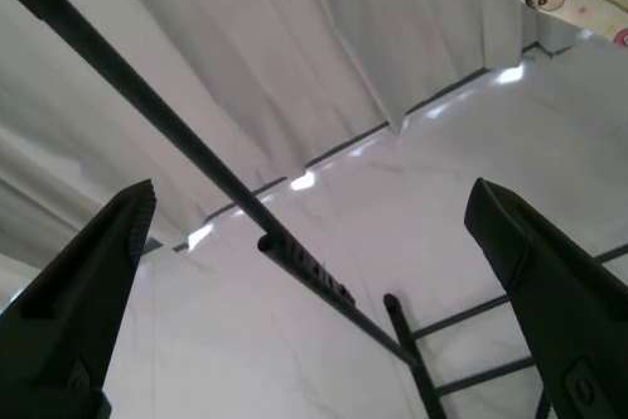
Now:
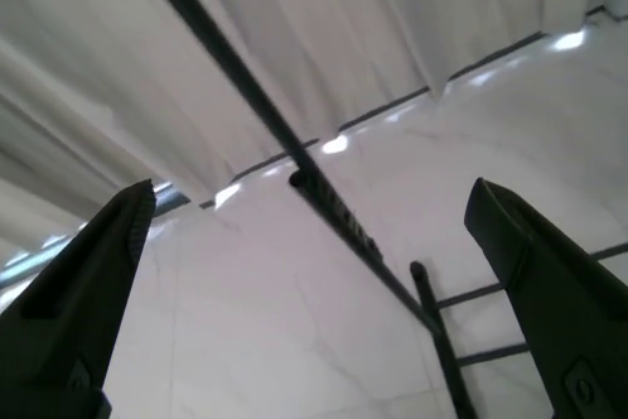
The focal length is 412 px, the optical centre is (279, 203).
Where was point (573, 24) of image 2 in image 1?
[512, 60]
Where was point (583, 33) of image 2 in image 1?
[522, 67]
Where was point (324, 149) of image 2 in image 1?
[293, 186]
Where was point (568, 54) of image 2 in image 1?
[511, 87]
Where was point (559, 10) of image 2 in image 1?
[498, 47]
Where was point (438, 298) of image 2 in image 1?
[413, 329]
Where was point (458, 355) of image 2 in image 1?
[436, 384]
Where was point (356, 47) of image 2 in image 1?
[316, 89]
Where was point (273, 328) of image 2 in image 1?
[254, 371]
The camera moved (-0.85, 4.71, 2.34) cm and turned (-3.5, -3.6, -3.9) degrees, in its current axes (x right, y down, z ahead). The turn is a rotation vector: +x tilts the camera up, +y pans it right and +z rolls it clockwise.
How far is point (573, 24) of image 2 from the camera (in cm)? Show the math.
In image 1: (512, 60)
Lens distortion: small
Corrected for the turn = (512, 60) rotated by (3.5, 3.6, 3.9) degrees = (564, 43)
Parallax in y = 43 − 24 = 19 px
Pixels from centre = 43 − 203 = -160 px
Depth = (focal length × move down − pixels from centre × move ahead) / parallax = (412 × 4.71 − (-160) × 2.34) / 19 = (1940.52 − (-374.4)) / 19 = 2314.92 / 19 = 121.8 cm
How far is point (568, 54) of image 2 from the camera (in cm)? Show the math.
In image 1: (511, 87)
Lens distortion: small
Corrected for the turn = (511, 87) rotated by (3.5, 3.6, 3.9) degrees = (560, 72)
Parallax in y = 72 − 54 = 18 px
Pixels from centre = 72 − 203 = -131 px
Depth = (focal length × move down − pixels from centre × move ahead) / parallax = (412 × 4.71 − (-131) × 2.34) / 18 = (1940.52 − (-306.54)) / 18 = 2247.06 / 18 = 124.8 cm
